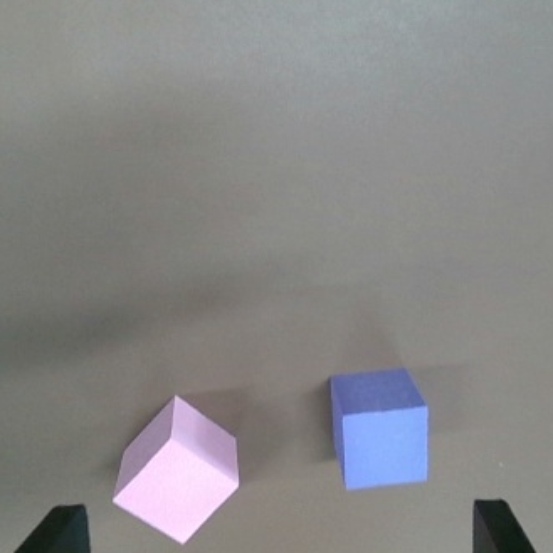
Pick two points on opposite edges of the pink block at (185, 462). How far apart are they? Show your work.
Actual size ≈ 8.2 cm
Opposite edges: (144, 520), (215, 422)
Size in the image = √((215 − 144)² + (520 − 422)²) = 121 px
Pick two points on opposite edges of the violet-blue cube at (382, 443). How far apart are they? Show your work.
Actual size ≈ 8.1 cm
Opposite edges: (375, 372), (387, 485)
Size in the image = √((387 − 375)² + (485 − 372)²) = 114 px
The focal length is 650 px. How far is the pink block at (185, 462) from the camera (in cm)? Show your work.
Depth = focal length × actual size / size in the image = 650 × 8.2 / 121 = 44.0 cm
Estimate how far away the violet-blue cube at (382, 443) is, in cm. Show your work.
Depth = focal length × actual size / size in the image = 650 × 8.1 / 114 = 46.2 cm
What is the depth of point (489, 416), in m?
0.52
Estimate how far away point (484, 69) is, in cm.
44.0
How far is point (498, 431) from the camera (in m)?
0.53
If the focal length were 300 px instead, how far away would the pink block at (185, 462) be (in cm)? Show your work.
Depth = focal length × actual size / size in the image = 300 × 8.2 / 121 = 20.3 cm
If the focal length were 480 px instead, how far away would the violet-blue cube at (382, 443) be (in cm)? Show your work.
Depth = focal length × actual size / size in the image = 480 × 8.1 / 114 = 34.1 cm
